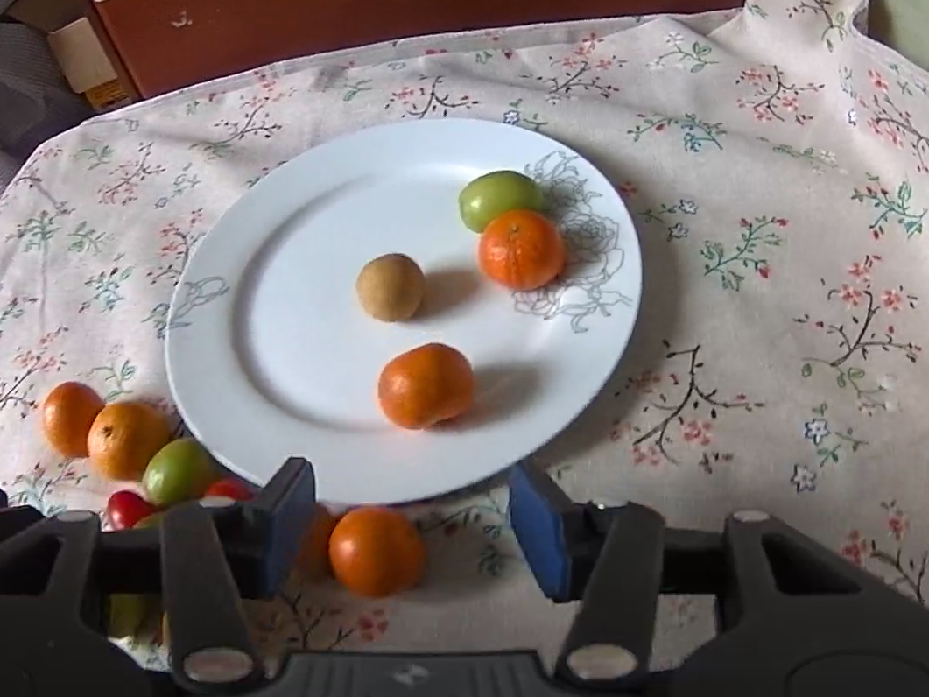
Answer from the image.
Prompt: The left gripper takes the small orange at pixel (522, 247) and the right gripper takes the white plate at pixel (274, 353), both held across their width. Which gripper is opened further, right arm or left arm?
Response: Right arm.

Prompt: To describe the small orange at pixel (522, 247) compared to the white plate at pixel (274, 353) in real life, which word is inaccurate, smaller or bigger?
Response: Bigger.

